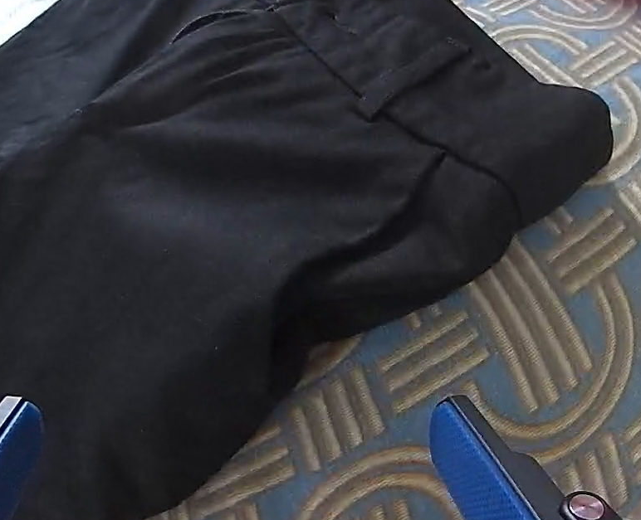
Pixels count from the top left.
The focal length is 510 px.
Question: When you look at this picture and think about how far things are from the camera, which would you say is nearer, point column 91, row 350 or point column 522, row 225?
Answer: The closer one is point column 522, row 225.

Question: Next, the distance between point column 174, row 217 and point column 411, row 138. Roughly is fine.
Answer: About 3 inches apart.

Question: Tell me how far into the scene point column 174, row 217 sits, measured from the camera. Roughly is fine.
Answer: Close to 7 inches.

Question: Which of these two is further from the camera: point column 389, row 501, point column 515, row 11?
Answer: Probably point column 515, row 11.

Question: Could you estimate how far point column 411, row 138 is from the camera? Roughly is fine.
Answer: I'd say 6 inches.

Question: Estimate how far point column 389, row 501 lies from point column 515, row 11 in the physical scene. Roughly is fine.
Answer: Estimated: 8 inches.

